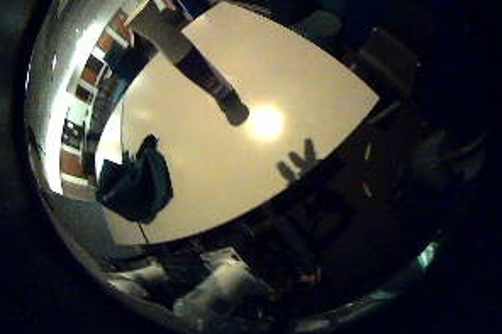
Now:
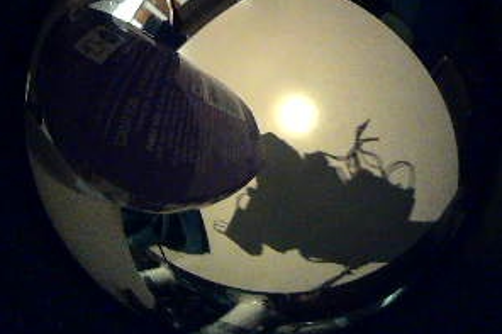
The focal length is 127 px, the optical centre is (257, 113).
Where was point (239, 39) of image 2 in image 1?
hidden
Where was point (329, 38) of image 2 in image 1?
[232, 38]
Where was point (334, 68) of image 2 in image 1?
[232, 52]
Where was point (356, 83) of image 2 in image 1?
[242, 56]
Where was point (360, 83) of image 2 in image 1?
[244, 55]
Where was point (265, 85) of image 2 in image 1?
hidden
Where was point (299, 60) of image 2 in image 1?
[215, 54]
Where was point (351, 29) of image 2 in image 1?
[246, 29]
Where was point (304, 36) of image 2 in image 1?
[219, 41]
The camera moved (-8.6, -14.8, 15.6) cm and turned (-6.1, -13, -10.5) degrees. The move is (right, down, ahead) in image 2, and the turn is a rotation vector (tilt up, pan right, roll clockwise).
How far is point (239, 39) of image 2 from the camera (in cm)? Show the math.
In image 1: hidden, so can't triangulate
Estimated depth ≈ 30.2 cm
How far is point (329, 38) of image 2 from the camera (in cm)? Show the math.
In image 1: (232, 38)
Lens distortion: too large to triangulate
Estimated depth ≈ 19.8 cm
